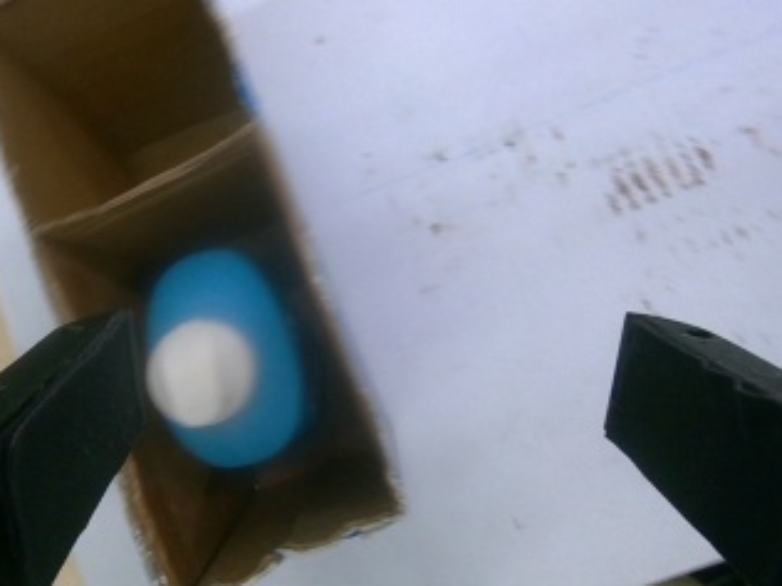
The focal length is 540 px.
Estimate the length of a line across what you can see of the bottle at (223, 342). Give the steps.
Real size ≈ 8.0 cm
Opposite edges: (219, 250), (229, 464)
Size in pixels = √((229 - 219)² + (464 - 250)²) = 214 px
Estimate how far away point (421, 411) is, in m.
0.35
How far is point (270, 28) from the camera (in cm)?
38.3
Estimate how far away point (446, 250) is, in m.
0.36
